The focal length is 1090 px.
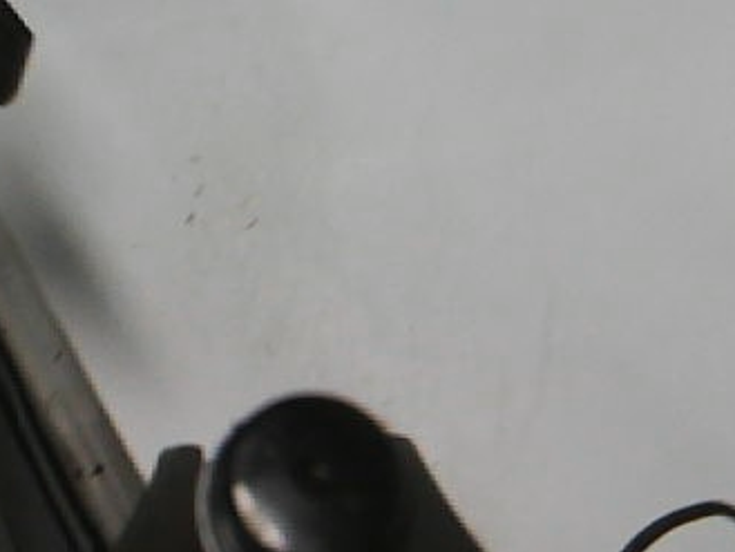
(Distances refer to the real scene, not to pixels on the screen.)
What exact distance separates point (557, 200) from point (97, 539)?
0.174 meters

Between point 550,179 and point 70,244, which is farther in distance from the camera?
point 70,244

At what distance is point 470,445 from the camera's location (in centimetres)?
29.0

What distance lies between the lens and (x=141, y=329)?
358 mm

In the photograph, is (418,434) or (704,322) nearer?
(704,322)

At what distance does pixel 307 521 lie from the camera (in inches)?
3.15

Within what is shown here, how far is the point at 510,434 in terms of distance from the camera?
286 millimetres

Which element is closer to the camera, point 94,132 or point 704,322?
point 704,322

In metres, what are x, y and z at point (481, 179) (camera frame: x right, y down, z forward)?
(0.032, -0.027, 0.312)

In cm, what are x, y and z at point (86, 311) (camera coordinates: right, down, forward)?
(-9.8, 1.3, 37.3)

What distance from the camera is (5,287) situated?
395mm

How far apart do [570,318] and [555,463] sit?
3.7cm

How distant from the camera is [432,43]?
0.335m

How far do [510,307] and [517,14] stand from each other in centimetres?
8.9

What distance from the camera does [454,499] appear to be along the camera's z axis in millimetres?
287

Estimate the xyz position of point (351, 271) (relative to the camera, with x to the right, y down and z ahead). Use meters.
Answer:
(-0.005, -0.001, 0.324)

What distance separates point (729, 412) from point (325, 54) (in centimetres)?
16.9

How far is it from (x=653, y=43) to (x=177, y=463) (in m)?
0.230

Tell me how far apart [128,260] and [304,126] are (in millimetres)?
78

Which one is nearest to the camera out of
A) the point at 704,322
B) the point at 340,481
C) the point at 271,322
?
the point at 340,481

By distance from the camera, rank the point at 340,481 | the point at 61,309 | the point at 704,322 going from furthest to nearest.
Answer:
the point at 61,309 → the point at 704,322 → the point at 340,481

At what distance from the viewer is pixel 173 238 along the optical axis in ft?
1.194

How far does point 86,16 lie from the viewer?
42.3 cm
